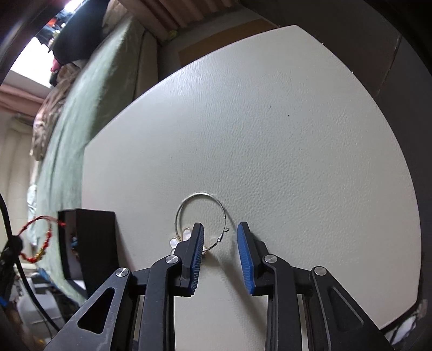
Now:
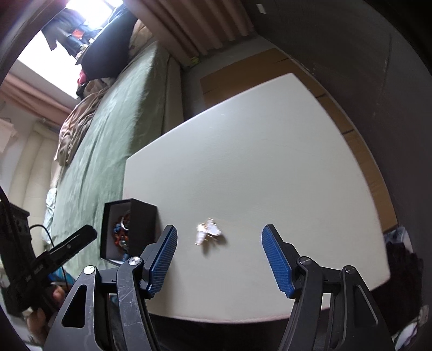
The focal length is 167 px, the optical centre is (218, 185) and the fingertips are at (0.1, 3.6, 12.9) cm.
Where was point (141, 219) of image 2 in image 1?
[92, 233]
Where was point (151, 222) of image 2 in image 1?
[111, 234]
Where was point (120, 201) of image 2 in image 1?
[69, 210]
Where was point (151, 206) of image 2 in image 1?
[106, 214]
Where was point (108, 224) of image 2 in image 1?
[65, 236]
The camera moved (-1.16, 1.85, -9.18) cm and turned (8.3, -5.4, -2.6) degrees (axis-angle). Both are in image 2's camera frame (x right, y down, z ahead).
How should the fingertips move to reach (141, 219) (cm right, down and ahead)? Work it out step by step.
Match in image 1: (92, 233)
Lens distortion: too large to triangulate
Estimated depth ≈ 24.6 cm
Right of the camera ≈ -12.5 cm
Down from the camera ≈ 5.4 cm
From the fingertips = (right, down, depth) − fingertips = (-12.5, 5.4, 24.6) − (0.1, 3.6, 12.9) = (-12.6, 1.8, 11.7) cm
Between the fingers? no
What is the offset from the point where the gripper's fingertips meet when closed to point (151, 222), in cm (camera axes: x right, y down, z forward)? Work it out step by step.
Match in image 1: (111, 234)
Lens distortion: too large to triangulate
Estimated depth ≈ 26.6 cm
Right of the camera ≈ -11.4 cm
Down from the camera ≈ 6.4 cm
From the fingertips = (right, down, depth) − fingertips = (-11.4, 6.4, 26.6) − (0.1, 3.6, 12.9) = (-11.5, 2.8, 13.7) cm
Between the fingers? no
